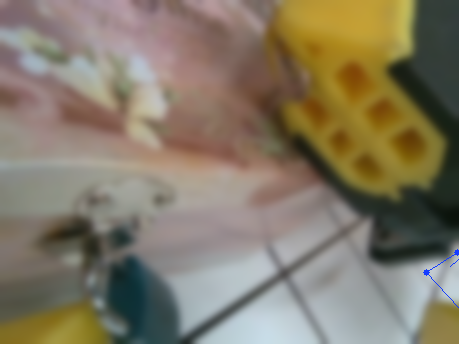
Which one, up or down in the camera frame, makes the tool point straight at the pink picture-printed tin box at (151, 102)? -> up
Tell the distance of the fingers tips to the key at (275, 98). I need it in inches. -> approximately 3 inches
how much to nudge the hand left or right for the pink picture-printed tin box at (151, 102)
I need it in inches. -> 1 inch to the left
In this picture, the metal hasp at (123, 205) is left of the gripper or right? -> left
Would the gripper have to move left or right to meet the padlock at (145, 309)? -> left
